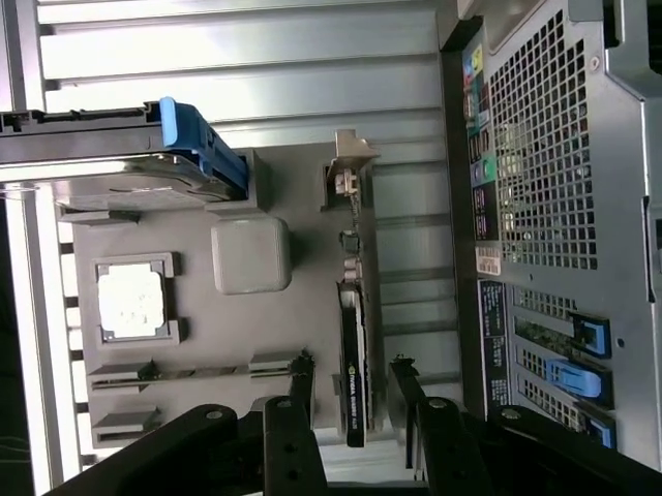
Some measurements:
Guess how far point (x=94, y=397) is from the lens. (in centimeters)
29.3 centimeters
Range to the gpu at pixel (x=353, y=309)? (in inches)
8.7 inches
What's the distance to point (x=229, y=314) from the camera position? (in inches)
11.5 inches
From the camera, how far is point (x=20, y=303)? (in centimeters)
29.5 centimeters
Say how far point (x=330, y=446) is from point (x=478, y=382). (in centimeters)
11.9 centimeters
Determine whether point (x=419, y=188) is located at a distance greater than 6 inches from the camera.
Yes
